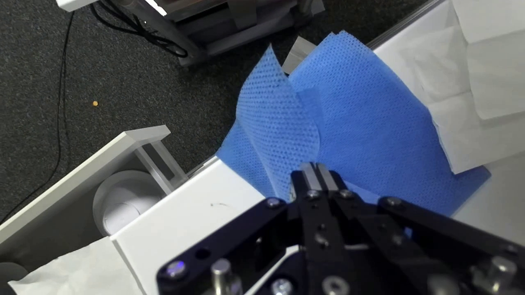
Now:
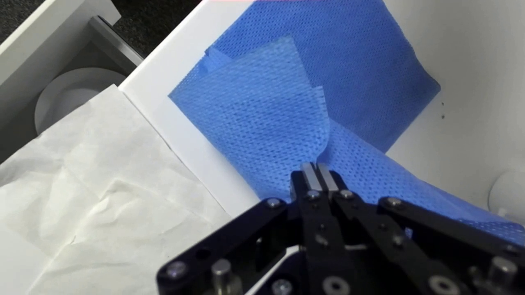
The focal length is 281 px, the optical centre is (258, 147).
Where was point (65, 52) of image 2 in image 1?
[117, 165]
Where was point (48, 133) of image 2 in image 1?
[61, 259]
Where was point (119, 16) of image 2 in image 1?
[168, 133]
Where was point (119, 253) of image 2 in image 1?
out of view
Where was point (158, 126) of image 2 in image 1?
[135, 267]
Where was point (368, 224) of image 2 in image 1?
on the gripper
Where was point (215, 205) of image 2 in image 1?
out of view
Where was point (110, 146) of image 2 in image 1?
[98, 275]
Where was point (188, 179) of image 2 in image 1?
out of view
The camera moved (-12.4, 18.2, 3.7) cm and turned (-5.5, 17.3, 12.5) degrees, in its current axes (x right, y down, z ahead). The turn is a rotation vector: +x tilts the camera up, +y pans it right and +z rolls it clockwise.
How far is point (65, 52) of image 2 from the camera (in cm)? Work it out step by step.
In image 1: (117, 165)
Lens distortion: small
Without the rotation = (117, 165) rotated by (5.5, -17.3, -12.5) degrees = (-4, 187)
Disparity in y = 187 - 52 = 135 px
Pixels from centre = 187 - 147 = 40 px
Depth = (focal length × move down - pixels from centre × move ahead) / disparity = (281 × 18.2 - 40 × 3.7) / 135 = (5114.2 - 148) / 135 = 4966.2 / 135 = 36.8 cm
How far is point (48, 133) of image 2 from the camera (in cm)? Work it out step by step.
In image 1: (61, 259)
Lens distortion: small
Without the rotation = (61, 259) rotated by (5.5, -17.3, -12.5) degrees = (-50, 317)
Disparity in y = 317 - 133 = 184 px
Pixels from centre = 317 - 147 = 170 px
Depth = (focal length × move down - pixels from centre × move ahead) / disparity = (281 × 18.2 - 170 × 3.7) / 184 = (5114.2 - 629) / 184 = 4485.2 / 184 = 24.4 cm
